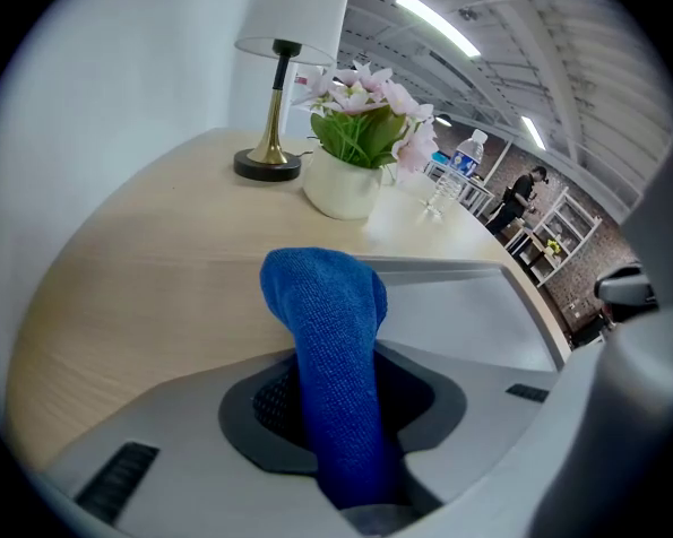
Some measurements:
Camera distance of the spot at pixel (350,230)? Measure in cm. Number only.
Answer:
23.2
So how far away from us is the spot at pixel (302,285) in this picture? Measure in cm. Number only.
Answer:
8.5
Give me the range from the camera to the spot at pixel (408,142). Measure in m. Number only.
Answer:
0.155
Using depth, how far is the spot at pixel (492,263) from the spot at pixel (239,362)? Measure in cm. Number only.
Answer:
38.9
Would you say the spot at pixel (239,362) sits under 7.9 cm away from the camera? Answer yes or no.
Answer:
No.
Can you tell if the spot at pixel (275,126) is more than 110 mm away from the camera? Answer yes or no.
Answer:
Yes.
